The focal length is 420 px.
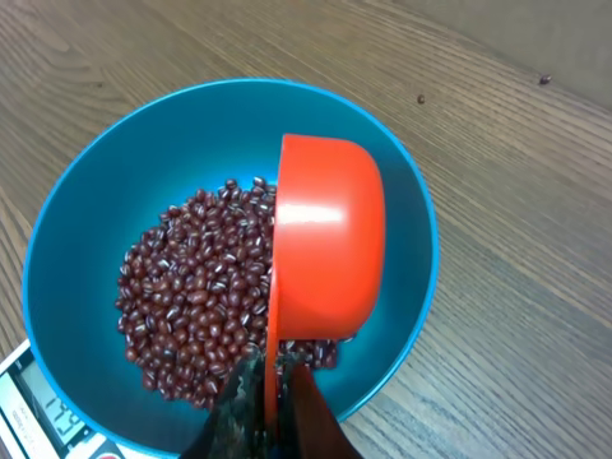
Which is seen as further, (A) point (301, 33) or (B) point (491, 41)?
(A) point (301, 33)

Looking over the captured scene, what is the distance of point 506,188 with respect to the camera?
11.45 inches

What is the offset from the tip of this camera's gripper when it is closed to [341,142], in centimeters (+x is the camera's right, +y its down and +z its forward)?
(1.6, -6.1, 3.0)

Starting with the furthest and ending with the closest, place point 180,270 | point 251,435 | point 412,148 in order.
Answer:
point 412,148, point 180,270, point 251,435

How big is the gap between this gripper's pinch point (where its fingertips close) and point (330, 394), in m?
0.09

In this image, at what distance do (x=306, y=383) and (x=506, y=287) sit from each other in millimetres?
217

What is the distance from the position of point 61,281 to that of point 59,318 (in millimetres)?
18

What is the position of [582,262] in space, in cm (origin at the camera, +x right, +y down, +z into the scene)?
(17.0, 2.0, 26.4)

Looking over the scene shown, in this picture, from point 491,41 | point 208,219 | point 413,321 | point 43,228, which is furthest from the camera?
point 491,41

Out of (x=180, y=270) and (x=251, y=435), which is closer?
(x=251, y=435)

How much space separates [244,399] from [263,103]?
168mm

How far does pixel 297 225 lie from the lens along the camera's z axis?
0.338 ft

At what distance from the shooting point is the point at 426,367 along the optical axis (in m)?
0.24

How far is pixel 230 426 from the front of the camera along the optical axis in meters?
0.06

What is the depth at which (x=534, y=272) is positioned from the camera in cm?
26.1

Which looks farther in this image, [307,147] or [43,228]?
[43,228]

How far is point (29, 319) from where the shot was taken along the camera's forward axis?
0.15 m

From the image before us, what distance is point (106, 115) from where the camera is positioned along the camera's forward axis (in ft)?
1.11

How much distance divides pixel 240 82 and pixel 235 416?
0.17 meters

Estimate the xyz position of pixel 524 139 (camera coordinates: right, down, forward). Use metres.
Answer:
(0.159, -0.066, 0.310)

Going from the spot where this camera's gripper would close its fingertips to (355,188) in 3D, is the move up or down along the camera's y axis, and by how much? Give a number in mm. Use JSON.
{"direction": "up", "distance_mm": 45}

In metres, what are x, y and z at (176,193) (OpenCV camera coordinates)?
(-0.076, -0.021, 0.238)

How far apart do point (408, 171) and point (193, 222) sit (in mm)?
121

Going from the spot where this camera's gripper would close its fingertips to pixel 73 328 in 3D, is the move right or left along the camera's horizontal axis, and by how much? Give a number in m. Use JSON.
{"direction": "left", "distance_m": 0.094}

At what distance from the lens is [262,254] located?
0.21m

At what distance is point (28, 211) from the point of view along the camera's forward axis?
0.976 feet

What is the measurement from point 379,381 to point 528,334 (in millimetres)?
151
